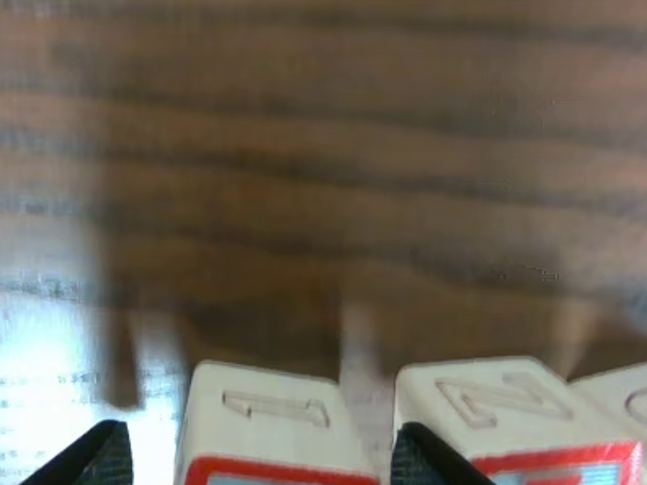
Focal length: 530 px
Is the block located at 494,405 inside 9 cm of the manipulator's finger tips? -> Yes.
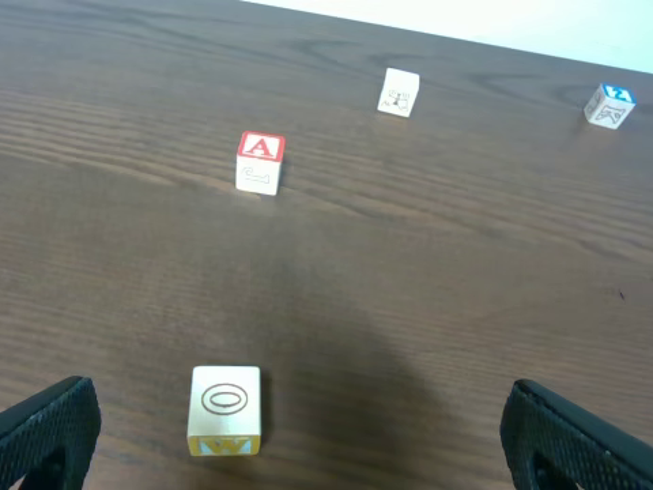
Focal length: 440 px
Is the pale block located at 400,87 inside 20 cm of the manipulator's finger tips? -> No.
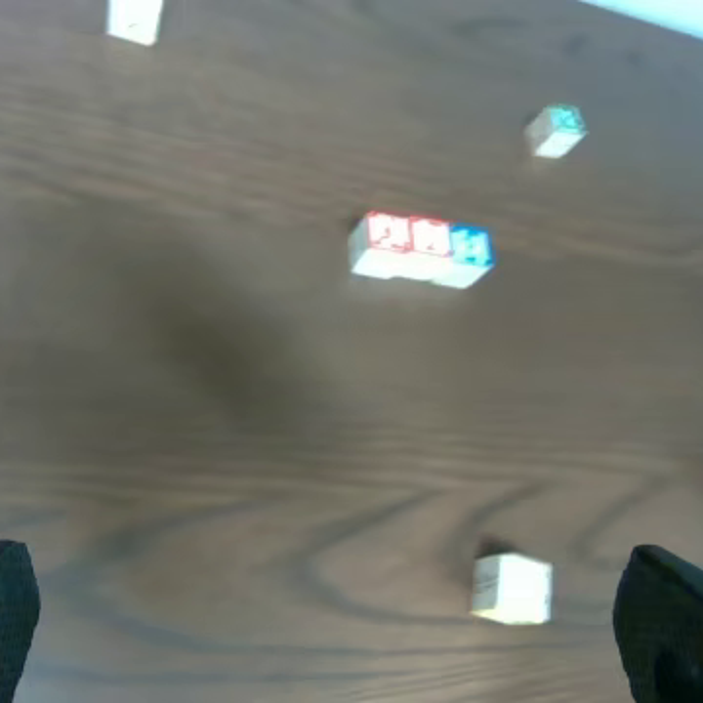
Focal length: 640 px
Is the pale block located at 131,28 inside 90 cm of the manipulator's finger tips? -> Yes.
